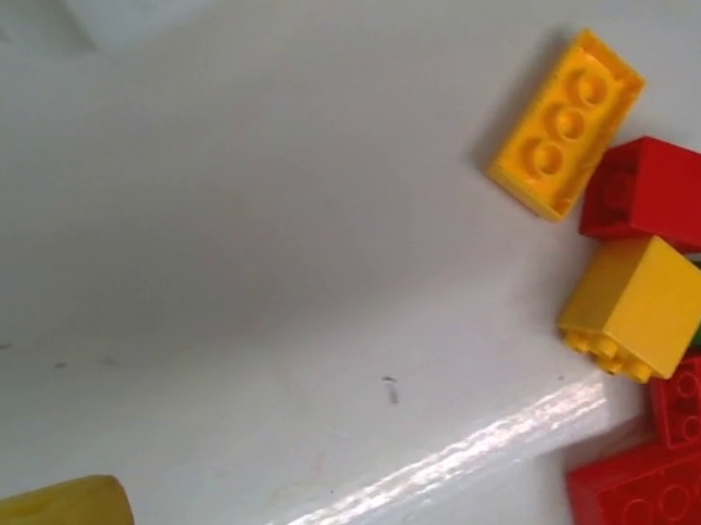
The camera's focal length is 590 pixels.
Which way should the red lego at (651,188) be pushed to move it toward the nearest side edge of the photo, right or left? right
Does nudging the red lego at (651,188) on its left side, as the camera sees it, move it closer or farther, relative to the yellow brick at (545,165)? farther
